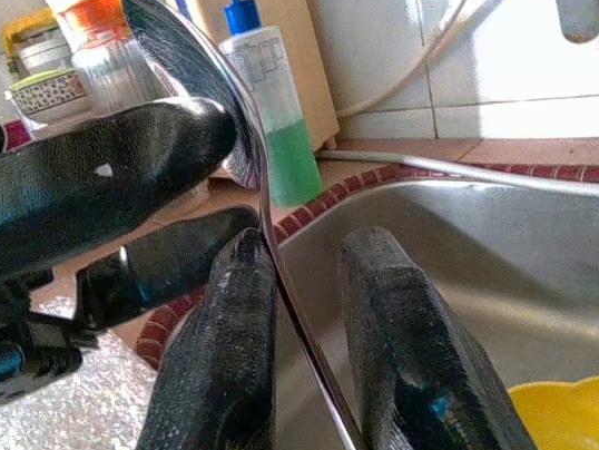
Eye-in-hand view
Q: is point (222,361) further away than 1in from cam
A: yes
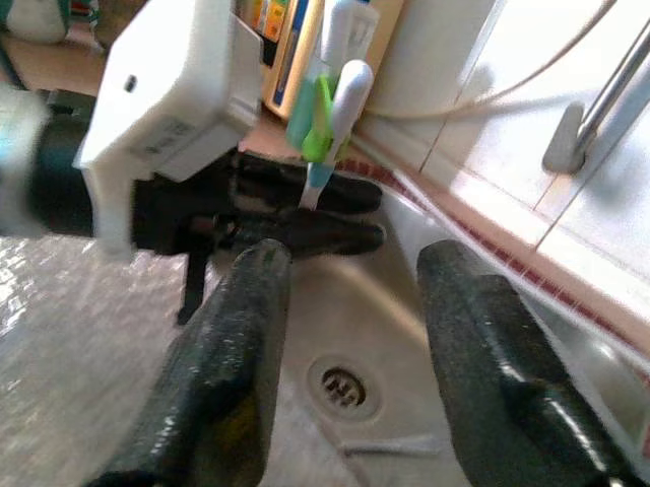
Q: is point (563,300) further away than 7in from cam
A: yes
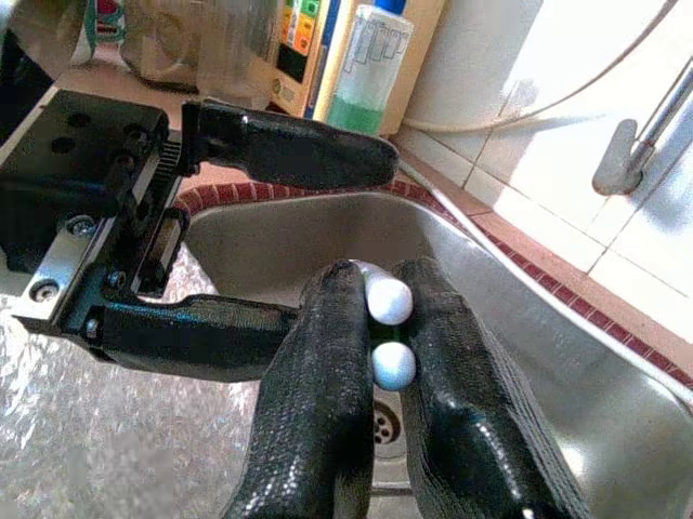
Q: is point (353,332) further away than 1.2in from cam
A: yes
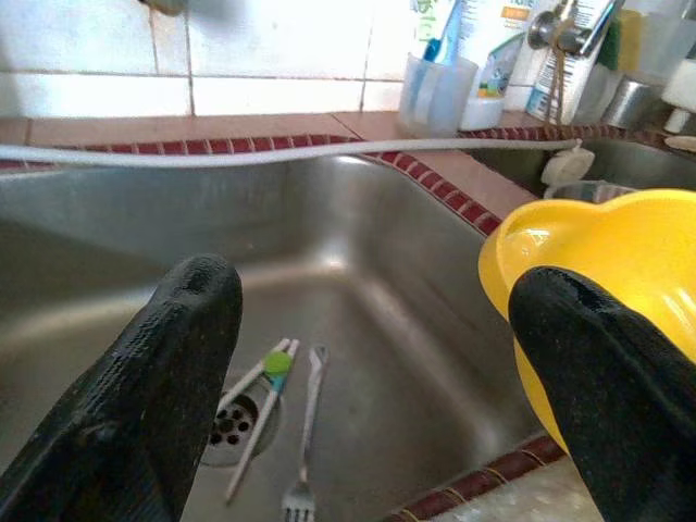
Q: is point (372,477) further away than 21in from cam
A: no
